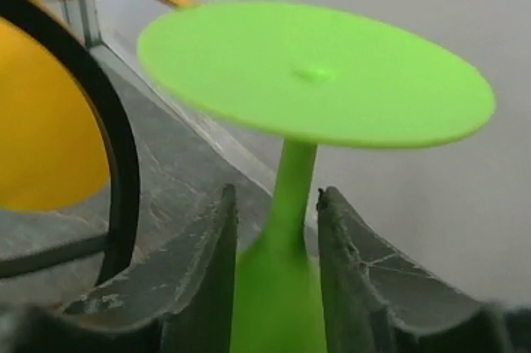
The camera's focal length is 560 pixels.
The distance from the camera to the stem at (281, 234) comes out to 13.8 cm.
